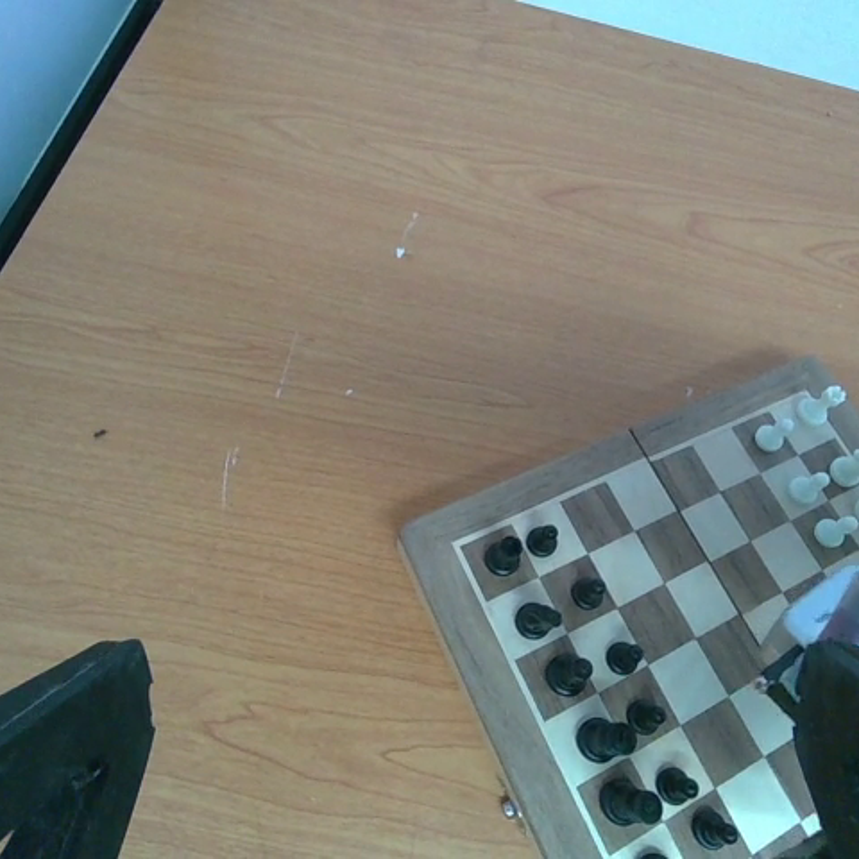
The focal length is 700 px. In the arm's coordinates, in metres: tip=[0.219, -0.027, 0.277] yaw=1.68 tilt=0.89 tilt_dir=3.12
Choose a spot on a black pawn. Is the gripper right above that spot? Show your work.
Black pawn: at (625, 804)
Going straight down, the gripper lands at: (391, 742)
Gap right in the image ≈ 0.102 m
Gap up in the image ≈ -0.025 m
Image right, in the arm's axes = (cos(yaw), sin(yaw)) = (cos(1.68), sin(1.68)) = (-0.109, 0.994)
Image up, in the arm's axes = (-sin(yaw), cos(yaw)) = (-0.994, -0.109)
Move = gap right * image right + gap up * image up = 0.102 * (-0.109, 0.994) + (-0.025) * (-0.994, -0.109) = (0.014, 0.104) m
Goal = tip + move = (0.219, -0.027) + (0.014, 0.104) = (0.233, 0.077) m
Distance to move = sqrt(0.014^2 + 0.104^2) = 0.105 m
Lined up (within 0.02 m)? 0.105 >= 0.02, so no
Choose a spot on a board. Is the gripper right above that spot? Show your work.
Board: at (673, 510)
Going straight down, the gripper lands at: (391, 742)
Gap right in the image ≈ 0.145 m
Gap up in the image ≈ 0.116 m
Image right, in the arm's axes = (cos(yaw), sin(yaw)) = (cos(1.68), sin(1.68)) = (-0.109, 0.994)
Image up, in the arm's axes = (-sin(yaw), cos(yaw)) = (-0.994, -0.109)
Move = gap right * image right + gap up * image up = 0.145 * (-0.109, 0.994) + 0.116 * (-0.994, -0.109) = (-0.131, 0.131) m
Goal = tip + move = (0.219, -0.027) + (-0.131, 0.131) = (0.088, 0.104) m
Distance to move = sqrt((-0.131)^2 + 0.131^2) = 0.185 m
Lined up (within 0.02 m)? 0.185 >= 0.02, so no
